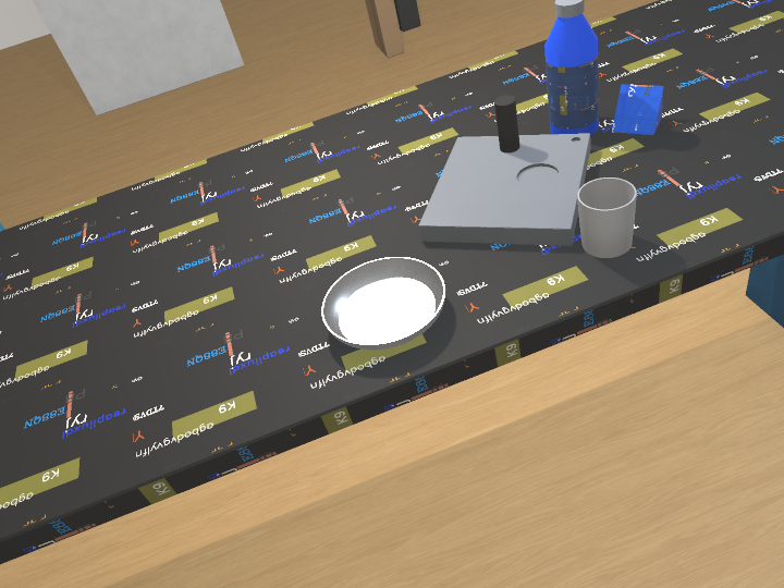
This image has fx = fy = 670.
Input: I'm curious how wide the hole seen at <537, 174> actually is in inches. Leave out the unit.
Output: 1.7
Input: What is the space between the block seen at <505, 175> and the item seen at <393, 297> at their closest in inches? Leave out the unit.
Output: 2.0
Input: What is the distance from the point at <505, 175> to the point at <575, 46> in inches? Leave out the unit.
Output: 6.2
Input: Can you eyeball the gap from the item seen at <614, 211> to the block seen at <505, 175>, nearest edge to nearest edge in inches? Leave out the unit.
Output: 0.3
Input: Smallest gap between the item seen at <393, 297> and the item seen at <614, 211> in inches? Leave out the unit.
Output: 5.5
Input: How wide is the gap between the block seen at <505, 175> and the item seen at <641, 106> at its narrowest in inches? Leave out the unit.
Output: 1.6
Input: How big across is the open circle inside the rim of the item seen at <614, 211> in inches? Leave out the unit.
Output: 1.9
